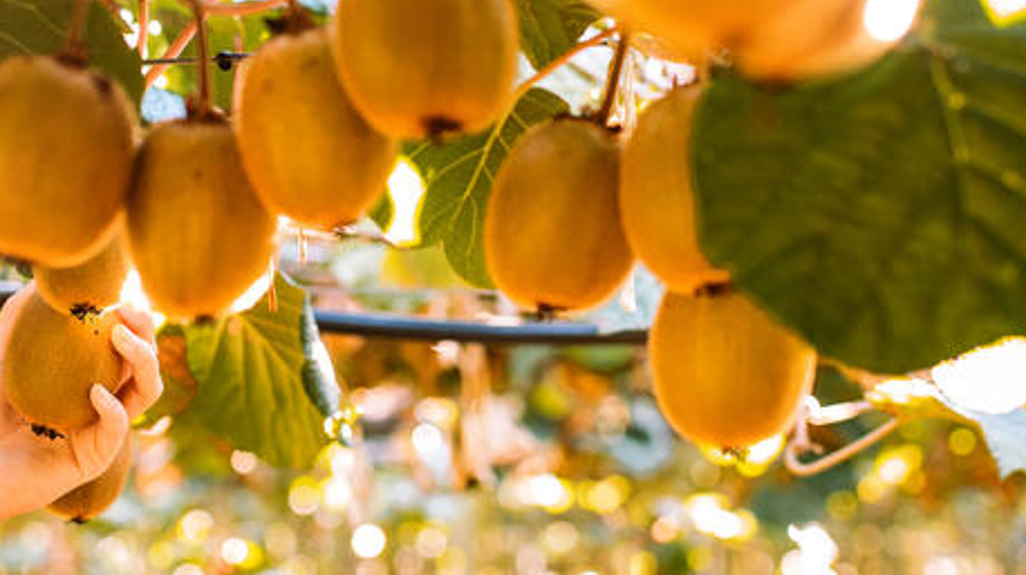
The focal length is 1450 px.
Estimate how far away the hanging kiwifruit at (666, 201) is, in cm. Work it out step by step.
Edge pixels: (665, 93), (692, 291)
Actual size ≈ 5.9 cm
Size in the image = √((692 − 665)² + (291 − 93)²) = 200 px
Distance = focal length × actual size / size in the image = 1450 × 5.9 / 200 = 42.8 cm
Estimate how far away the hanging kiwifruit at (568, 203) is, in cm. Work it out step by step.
Edge pixels: (560, 116), (558, 313)
Actual size ≈ 6.2 cm
Size in the image = √((560 − 558)² + (313 − 116)²) = 197 px
Distance = focal length × actual size / size in the image = 1450 × 6.2 / 197 = 45.6 cm
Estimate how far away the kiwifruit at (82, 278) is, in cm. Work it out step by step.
Edge pixels: (36, 289), (128, 244)
Actual size ≈ 3.8 cm
Size in the image = √((128 − 36)² + (289 − 244)²) = 102 px
Distance = focal length × actual size / size in the image = 1450 × 3.8 / 102 = 54.0 cm
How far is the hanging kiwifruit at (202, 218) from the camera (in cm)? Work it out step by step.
Edge pixels: (202, 115), (202, 321)
Actual size ≈ 6.3 cm
Size in the image = 321 − 115 = 206 px
Distance = focal length × actual size / size in the image = 1450 × 6.3 / 206 = 44.3 cm
